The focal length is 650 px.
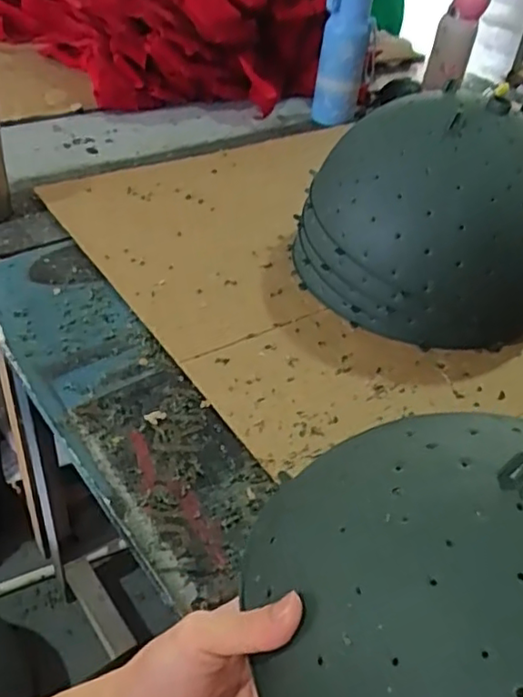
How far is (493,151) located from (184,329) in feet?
1.169

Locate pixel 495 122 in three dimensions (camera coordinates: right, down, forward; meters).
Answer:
(0.235, -0.228, 0.655)

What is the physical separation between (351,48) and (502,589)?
94.9cm

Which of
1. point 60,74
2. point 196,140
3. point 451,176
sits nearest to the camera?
point 451,176

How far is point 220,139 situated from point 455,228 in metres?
0.543

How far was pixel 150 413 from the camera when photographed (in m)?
0.599

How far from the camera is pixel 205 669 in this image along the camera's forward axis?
0.326 m

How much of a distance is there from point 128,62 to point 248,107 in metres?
0.218

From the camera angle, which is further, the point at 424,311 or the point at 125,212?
the point at 125,212

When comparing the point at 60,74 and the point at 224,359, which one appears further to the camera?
the point at 60,74

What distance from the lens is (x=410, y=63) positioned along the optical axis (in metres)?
1.472

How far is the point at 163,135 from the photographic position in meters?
1.027

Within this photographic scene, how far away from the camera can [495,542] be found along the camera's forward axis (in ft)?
0.981

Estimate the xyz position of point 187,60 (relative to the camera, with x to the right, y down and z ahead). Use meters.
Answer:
(-0.121, -0.472, 1.050)

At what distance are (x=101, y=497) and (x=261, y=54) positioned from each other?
89.8 cm

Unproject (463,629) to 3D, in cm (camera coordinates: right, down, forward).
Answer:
(8.7, 12.0, 28.1)

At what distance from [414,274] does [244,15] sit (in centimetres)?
64.4

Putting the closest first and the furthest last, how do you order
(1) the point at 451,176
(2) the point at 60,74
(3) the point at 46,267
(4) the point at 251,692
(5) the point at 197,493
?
(4) the point at 251,692, (5) the point at 197,493, (1) the point at 451,176, (3) the point at 46,267, (2) the point at 60,74

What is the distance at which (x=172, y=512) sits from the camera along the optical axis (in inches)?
20.63

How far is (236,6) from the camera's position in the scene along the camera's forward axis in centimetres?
103.2

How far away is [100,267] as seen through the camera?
759 mm

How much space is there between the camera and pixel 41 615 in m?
1.206

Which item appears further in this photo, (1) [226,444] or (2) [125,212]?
(2) [125,212]
